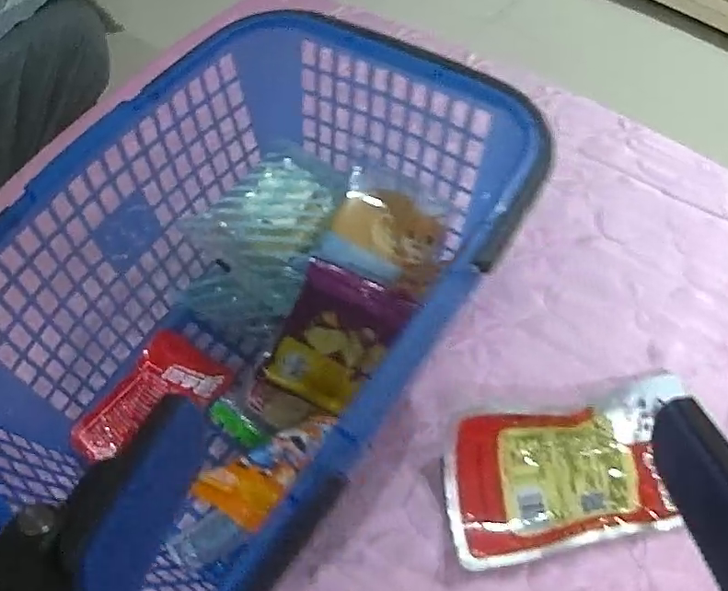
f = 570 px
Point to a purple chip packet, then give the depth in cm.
(334, 343), 24.6 cm

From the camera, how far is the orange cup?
No orange cup in view, so I can't say.

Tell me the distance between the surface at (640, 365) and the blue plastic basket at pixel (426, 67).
19.0 cm

